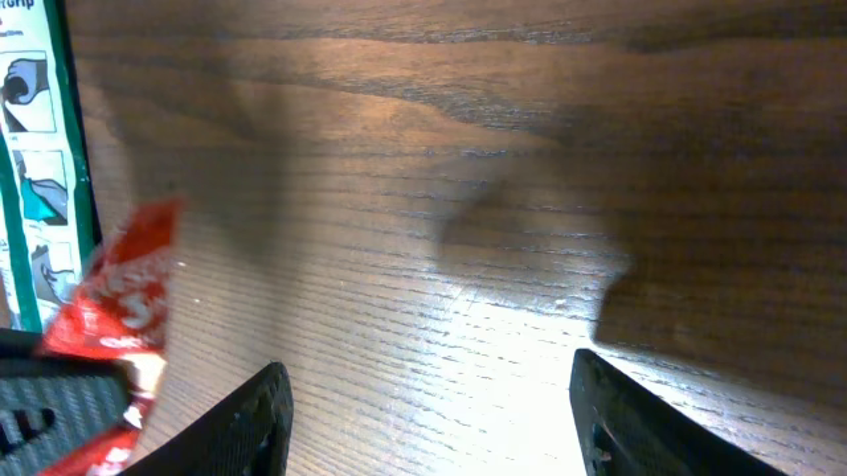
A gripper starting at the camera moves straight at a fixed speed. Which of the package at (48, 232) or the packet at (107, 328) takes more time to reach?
the package
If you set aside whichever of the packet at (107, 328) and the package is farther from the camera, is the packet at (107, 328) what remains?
yes
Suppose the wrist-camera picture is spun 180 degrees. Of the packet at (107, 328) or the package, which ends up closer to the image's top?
the packet
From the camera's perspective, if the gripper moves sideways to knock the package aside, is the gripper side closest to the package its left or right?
left
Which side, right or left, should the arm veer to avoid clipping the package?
right
